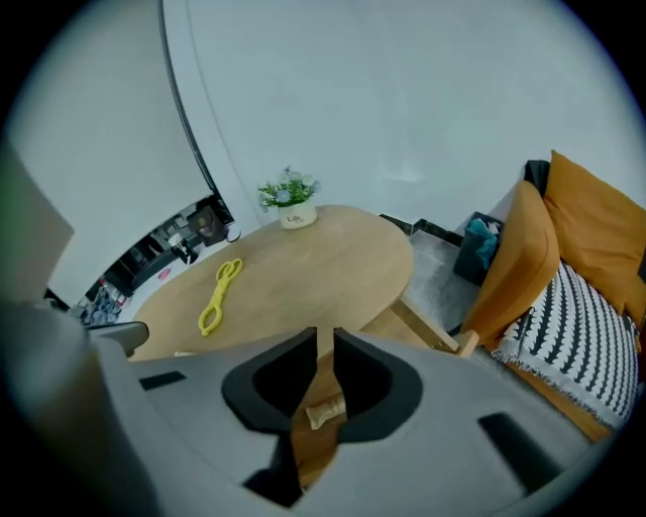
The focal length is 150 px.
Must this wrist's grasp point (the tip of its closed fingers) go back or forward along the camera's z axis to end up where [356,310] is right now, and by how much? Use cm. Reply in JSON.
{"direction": "forward", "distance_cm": 12.8}

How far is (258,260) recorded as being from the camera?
0.402 meters

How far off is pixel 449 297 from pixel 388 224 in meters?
0.600

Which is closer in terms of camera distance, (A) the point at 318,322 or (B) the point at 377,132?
(A) the point at 318,322

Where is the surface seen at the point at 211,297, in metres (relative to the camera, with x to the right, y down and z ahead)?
(-0.284, 0.110, 0.327)

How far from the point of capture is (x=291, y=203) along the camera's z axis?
17.07 inches

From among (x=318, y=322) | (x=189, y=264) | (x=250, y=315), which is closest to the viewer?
(x=318, y=322)

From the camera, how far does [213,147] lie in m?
0.430

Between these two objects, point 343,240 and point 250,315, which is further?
point 343,240

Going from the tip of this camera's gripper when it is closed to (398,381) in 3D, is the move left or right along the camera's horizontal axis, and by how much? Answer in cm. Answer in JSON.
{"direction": "right", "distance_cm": 3.4}

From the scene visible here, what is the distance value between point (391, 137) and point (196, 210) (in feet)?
3.990

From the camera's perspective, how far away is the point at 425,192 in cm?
85.5

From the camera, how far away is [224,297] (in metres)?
0.319

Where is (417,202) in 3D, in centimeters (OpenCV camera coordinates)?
(64.1, -35.3, 92.0)

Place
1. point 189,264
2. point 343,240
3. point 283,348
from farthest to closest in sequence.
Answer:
point 189,264 → point 343,240 → point 283,348

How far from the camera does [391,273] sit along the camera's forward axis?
274 mm

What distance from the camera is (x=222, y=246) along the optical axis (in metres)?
0.684

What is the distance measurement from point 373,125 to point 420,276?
936mm

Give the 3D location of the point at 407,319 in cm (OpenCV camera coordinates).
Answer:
(17.4, 13.7, 28.0)

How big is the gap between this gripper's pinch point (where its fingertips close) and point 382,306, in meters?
0.162

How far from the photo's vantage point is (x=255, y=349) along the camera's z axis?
0.067 metres

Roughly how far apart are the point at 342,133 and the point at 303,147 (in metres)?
0.247

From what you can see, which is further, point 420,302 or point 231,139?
point 420,302

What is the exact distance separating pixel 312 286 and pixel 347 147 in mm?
799

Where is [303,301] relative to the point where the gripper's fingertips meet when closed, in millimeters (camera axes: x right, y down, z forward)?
(-31, 34, 164)

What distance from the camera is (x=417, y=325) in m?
0.258

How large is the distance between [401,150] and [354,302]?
103.2cm
